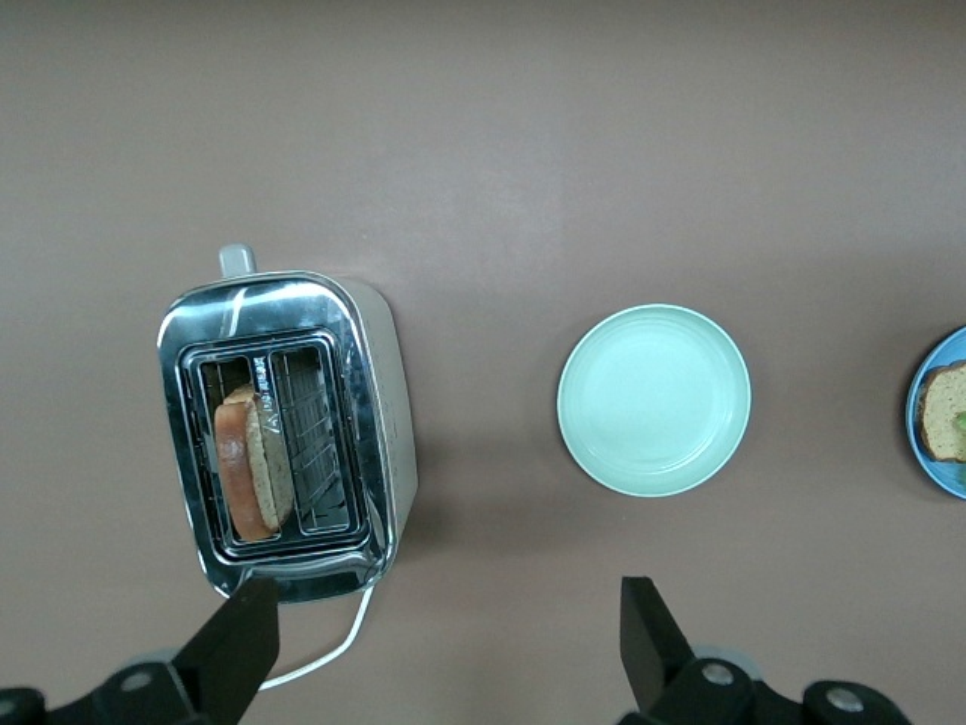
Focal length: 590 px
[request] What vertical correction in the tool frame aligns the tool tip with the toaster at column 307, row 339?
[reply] Up by 2.4 inches.
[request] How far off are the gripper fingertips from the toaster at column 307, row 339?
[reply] Approx. 11.5 inches.
